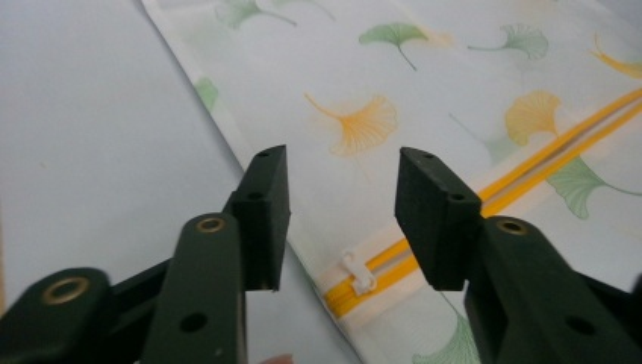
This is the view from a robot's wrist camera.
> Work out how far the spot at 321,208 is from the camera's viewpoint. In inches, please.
6.8 in
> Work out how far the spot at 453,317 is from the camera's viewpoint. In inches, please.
5.9 in
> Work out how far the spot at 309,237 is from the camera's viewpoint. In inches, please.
6.4 in
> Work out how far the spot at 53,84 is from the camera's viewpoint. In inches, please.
7.6 in
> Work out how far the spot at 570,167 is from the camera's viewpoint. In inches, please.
8.4 in
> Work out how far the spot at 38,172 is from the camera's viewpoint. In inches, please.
6.4 in
